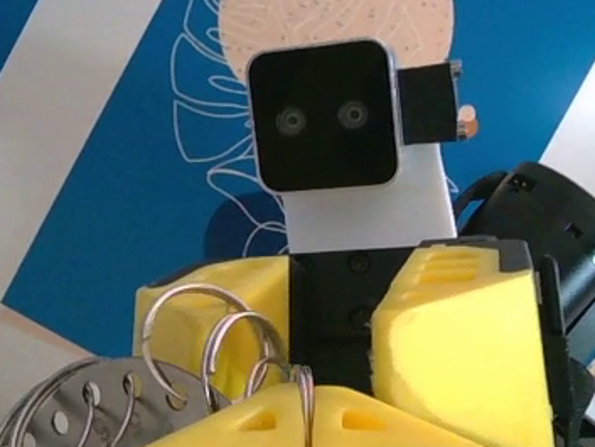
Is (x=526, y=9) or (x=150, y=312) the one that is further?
(x=526, y=9)

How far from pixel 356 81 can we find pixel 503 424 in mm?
106

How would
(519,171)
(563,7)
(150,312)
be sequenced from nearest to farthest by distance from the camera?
(150,312) < (519,171) < (563,7)

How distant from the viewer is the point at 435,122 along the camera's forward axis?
7.16 inches

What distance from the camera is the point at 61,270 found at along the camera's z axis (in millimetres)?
690

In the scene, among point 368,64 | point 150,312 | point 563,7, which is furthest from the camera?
point 563,7

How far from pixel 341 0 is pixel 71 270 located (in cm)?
39.1

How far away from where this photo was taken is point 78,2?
0.656m

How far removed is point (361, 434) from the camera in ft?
0.255

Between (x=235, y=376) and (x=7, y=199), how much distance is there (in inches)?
24.79

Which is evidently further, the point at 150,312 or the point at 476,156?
the point at 476,156

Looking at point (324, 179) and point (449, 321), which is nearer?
point (449, 321)

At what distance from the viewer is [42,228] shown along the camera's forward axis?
0.685m

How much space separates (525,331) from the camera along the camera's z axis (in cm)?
10.7

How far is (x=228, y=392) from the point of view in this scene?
11.9cm

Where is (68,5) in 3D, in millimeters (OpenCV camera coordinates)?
(-232, -220, 657)

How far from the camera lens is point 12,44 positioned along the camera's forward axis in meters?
0.662

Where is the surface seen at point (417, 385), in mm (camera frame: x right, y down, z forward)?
(17, 23, 95)

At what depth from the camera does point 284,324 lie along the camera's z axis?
0.160 metres

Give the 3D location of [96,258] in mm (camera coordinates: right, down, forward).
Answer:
(-206, 36, 688)

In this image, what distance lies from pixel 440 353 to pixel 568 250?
0.168 metres

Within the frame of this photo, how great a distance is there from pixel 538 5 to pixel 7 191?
0.574 meters

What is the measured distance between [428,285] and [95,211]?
614mm
